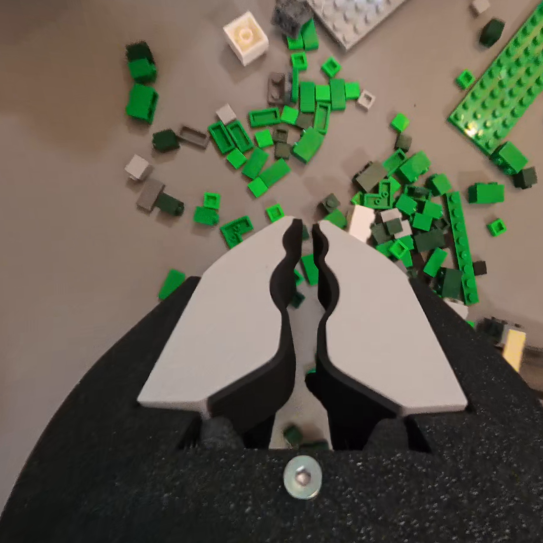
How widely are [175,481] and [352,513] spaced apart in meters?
0.026

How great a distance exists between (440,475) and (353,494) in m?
0.014

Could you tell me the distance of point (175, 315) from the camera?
8.6 centimetres

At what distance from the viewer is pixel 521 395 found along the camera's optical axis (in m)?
0.062

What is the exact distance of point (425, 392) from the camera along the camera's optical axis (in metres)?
0.064

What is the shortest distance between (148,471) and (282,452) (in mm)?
20

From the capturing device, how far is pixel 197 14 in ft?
0.558

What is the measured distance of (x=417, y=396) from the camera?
2.50 inches

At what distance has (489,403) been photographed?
0.061 metres

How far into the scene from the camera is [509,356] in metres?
0.162

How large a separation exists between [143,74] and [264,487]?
185mm

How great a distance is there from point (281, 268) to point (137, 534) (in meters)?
0.065

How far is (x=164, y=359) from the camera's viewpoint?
2.98 inches

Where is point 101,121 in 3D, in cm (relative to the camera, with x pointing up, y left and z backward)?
(7.8, 8.5, -17.6)

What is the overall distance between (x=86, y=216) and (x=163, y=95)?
0.074 metres

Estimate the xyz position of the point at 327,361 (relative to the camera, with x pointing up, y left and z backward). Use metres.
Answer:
(-0.019, -0.013, -0.072)

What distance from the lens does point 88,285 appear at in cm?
18.3

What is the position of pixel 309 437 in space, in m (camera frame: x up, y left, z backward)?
(-0.090, -0.022, -0.187)
